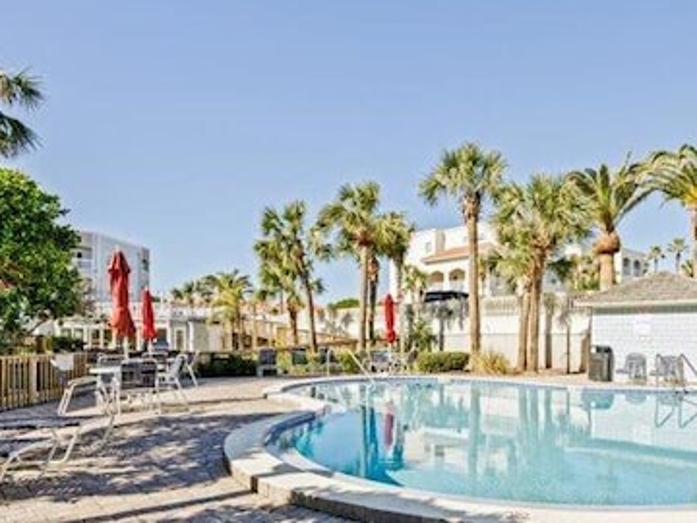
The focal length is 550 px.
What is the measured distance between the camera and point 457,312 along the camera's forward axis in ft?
83.9

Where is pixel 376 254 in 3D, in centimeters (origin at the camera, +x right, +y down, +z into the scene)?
(159, -19, 2814)

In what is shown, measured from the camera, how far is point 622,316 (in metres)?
17.3

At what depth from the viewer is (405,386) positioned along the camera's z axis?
17.8 m

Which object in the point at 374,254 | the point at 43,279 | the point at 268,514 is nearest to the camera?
the point at 268,514

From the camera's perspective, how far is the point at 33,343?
58.4 feet

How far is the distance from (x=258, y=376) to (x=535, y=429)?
41.2ft

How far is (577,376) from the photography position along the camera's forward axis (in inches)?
769

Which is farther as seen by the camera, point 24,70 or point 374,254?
point 374,254

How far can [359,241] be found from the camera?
2659 cm

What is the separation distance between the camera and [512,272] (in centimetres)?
2217

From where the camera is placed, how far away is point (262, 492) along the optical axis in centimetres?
560

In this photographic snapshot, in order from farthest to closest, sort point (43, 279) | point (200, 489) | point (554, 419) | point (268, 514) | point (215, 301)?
point (215, 301) → point (554, 419) → point (43, 279) → point (200, 489) → point (268, 514)

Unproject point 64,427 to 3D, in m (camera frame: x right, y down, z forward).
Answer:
(-4.27, 2.60, 8.79)

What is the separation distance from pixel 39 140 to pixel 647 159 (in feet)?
70.2

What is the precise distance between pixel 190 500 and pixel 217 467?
135 centimetres

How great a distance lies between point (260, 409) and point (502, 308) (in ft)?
50.2

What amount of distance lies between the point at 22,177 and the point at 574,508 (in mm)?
7413

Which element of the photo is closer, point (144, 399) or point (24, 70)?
point (144, 399)

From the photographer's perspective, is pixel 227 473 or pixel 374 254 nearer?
pixel 227 473

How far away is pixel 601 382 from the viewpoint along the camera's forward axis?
16696mm

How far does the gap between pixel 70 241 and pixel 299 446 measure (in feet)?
15.1

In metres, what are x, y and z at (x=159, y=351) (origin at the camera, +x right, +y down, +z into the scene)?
(-5.53, 2.83, 17.14)
